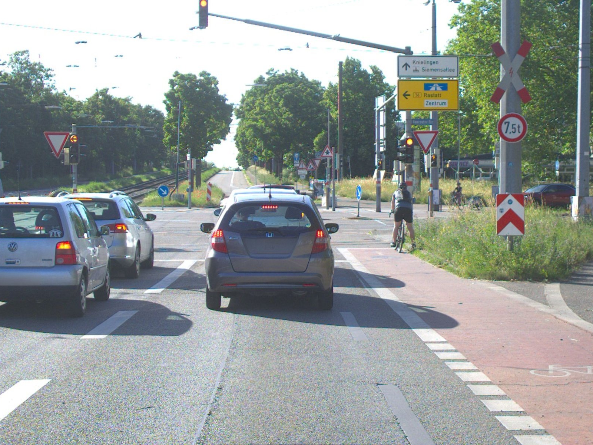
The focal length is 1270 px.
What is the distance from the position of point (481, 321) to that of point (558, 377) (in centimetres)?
470

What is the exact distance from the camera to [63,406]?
8.98 m

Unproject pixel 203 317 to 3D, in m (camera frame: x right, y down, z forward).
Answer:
(-1.14, 1.16, 15.59)

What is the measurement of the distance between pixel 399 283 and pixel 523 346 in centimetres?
864

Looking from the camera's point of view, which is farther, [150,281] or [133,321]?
[150,281]

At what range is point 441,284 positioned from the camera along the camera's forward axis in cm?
2142

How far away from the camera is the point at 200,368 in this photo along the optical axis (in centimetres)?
1102

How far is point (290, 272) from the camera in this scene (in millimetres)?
16072

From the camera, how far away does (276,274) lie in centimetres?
1608

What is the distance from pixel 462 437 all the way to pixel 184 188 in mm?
58720

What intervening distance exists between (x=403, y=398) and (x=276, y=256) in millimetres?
6604

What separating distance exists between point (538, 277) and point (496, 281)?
738 mm

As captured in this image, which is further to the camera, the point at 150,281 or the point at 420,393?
the point at 150,281

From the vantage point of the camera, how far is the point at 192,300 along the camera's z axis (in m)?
17.7

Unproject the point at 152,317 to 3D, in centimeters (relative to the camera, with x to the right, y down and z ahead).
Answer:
(-175, 114, 1538)

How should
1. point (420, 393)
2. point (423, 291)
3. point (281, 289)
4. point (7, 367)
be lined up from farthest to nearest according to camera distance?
1. point (423, 291)
2. point (281, 289)
3. point (7, 367)
4. point (420, 393)

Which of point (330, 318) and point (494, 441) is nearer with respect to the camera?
point (494, 441)

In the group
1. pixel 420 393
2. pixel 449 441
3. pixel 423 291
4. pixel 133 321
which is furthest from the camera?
pixel 423 291

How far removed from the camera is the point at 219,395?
381 inches

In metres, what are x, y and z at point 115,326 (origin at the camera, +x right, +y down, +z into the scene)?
(-2.05, 1.17, 14.39)

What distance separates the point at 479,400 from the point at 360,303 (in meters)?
8.25

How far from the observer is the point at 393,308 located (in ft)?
55.9

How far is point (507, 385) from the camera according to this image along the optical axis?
10.3m
